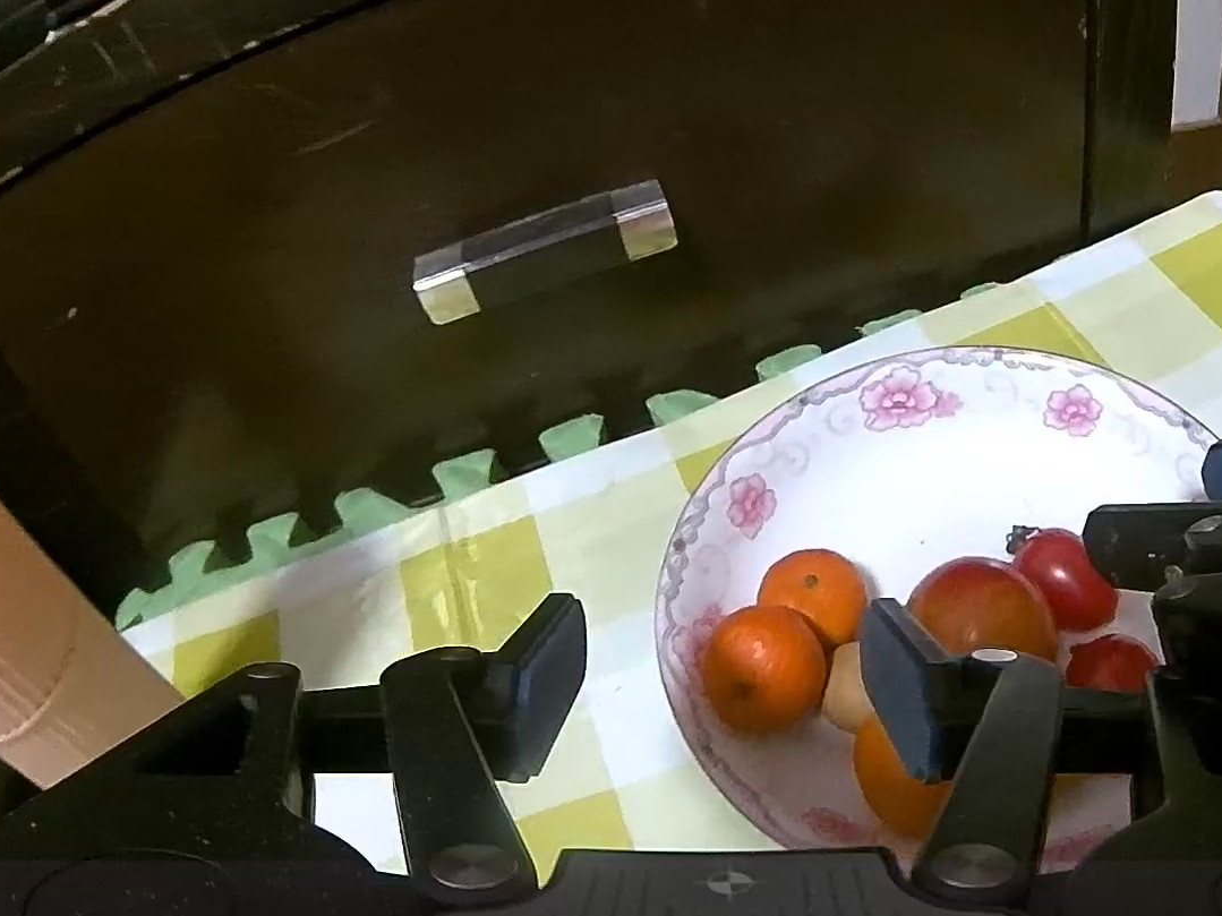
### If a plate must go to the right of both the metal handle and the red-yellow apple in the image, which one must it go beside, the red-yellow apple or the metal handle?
the red-yellow apple

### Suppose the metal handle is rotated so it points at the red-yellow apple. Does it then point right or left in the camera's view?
right

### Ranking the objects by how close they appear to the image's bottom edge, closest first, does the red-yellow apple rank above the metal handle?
yes

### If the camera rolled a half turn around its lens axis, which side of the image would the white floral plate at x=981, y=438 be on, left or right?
left

